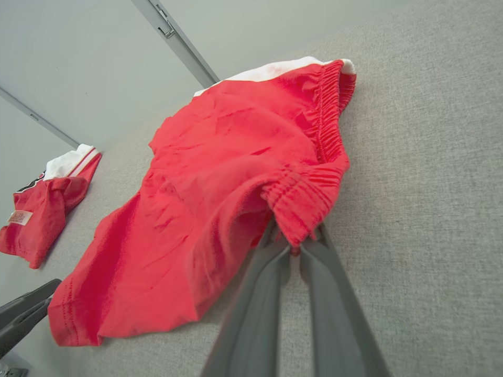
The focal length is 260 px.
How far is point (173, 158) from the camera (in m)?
0.26
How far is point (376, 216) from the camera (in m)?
0.14
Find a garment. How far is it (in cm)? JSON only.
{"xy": [177, 252], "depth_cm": 19.6}
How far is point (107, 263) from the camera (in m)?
0.22
